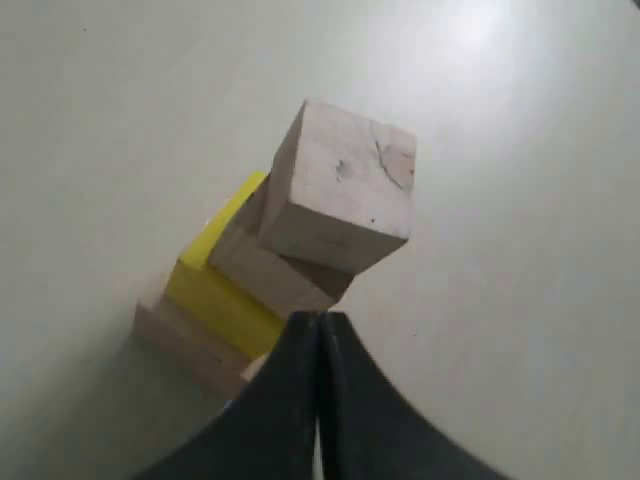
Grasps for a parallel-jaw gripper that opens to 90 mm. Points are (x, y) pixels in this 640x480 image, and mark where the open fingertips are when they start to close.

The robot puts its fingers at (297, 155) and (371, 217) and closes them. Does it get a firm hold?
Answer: No

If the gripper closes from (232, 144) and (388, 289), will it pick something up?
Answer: Yes

